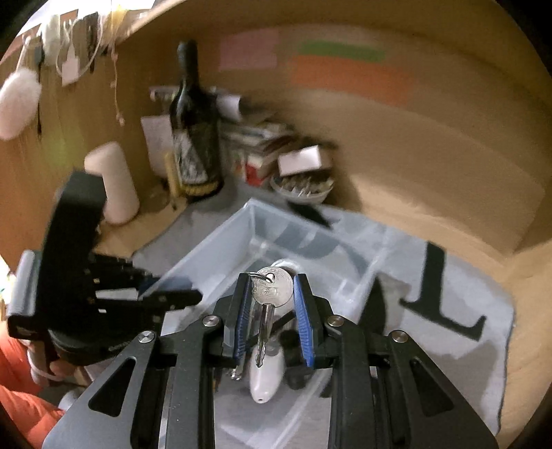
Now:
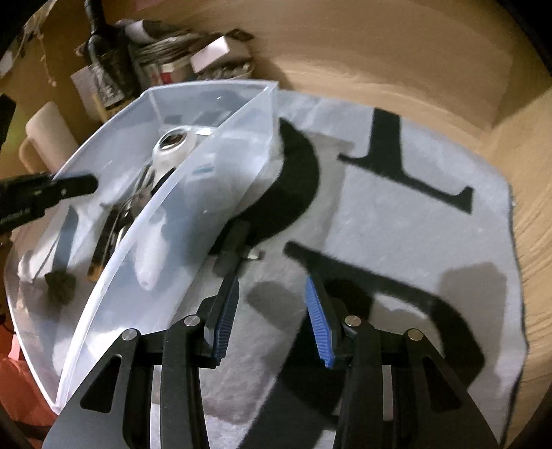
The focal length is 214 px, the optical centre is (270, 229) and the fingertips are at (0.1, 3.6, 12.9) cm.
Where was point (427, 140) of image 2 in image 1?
[461, 276]
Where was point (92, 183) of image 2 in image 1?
[197, 297]
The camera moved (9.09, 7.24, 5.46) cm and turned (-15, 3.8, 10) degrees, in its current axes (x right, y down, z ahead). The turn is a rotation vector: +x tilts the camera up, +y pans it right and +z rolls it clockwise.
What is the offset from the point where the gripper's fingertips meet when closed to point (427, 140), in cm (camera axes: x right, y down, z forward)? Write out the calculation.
Same point in image 1: (461, 276)
Lens distortion: too large to triangulate
Depth ≈ 19.9 cm
Right of the camera ≈ 20.1 cm
Down from the camera ≈ -11.4 cm
From the fingertips = (right, down, depth) - fingertips = (20.1, -11.4, 19.9) - (0.1, 3.6, 12.9) = (20.0, -15.0, 7.0) cm
Would closing now pinch that exact spot? no
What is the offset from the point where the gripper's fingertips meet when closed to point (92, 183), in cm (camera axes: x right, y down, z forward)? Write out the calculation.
Same point in image 1: (197, 297)
Lens distortion: too large to triangulate
Depth ≈ 14.1 cm
Right of the camera ≈ -16.3 cm
Down from the camera ≈ -4.3 cm
From the fingertips = (right, down, depth) - fingertips = (-16.3, -4.3, 14.1) - (0.1, 3.6, 12.9) = (-16.4, -7.9, 1.2) cm
Would closing now pinch that exact spot? no
